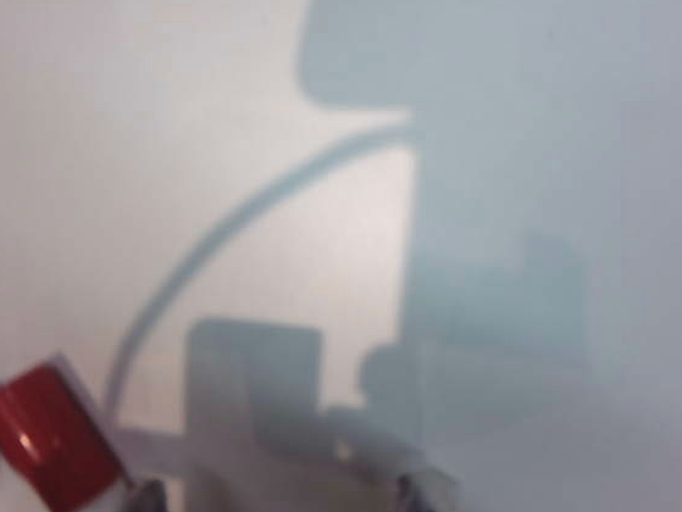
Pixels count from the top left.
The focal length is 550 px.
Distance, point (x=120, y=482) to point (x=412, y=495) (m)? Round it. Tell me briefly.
0.07 meters or so.

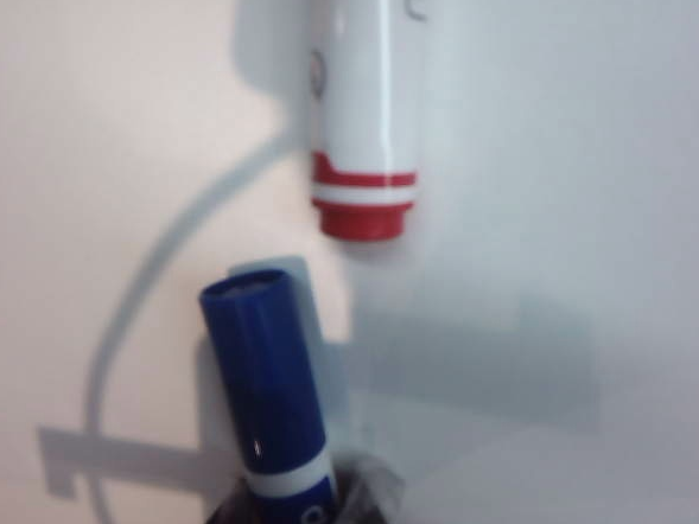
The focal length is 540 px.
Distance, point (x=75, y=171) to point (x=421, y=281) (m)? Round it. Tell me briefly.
0.06 meters or so.

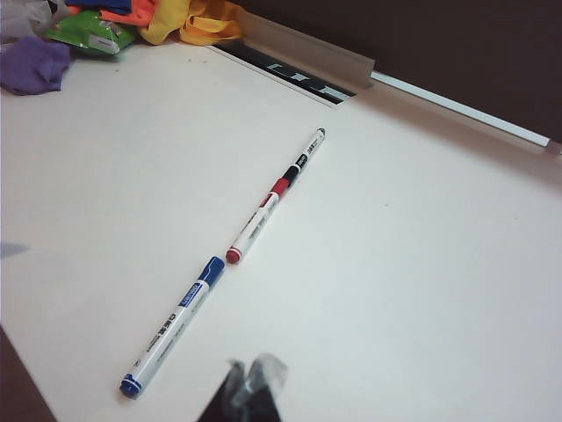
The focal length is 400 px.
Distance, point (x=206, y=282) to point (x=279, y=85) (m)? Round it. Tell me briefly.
0.48 meters or so.

